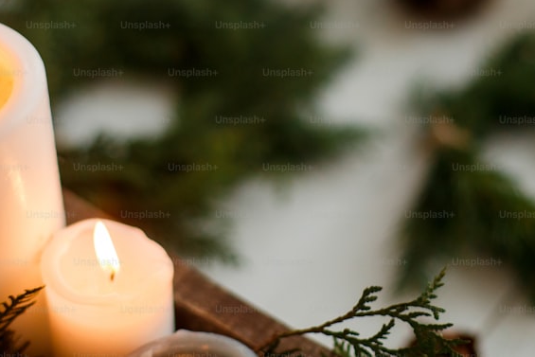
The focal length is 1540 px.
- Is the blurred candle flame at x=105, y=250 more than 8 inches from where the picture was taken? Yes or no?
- yes
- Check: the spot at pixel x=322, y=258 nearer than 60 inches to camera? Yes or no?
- yes
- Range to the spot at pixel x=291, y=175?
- 32.4 inches
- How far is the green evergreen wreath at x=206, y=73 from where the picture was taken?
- 34.5 inches
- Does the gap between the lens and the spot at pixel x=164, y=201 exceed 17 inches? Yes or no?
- yes
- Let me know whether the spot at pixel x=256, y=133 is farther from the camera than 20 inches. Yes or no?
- yes
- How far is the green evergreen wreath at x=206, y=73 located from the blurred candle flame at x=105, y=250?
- 15.1 inches
